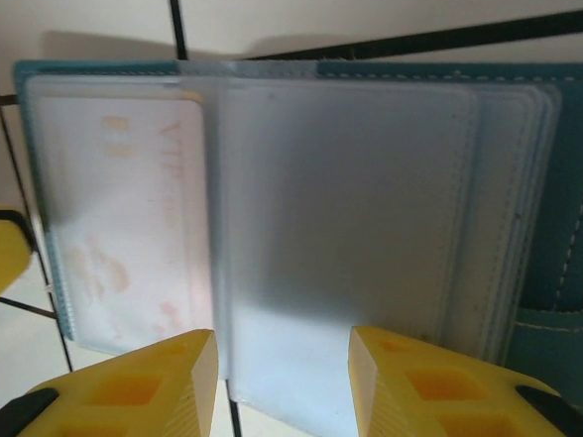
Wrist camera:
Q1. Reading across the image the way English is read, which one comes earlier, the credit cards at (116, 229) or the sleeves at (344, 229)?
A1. the credit cards

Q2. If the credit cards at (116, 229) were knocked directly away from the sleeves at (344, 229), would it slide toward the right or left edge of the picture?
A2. left

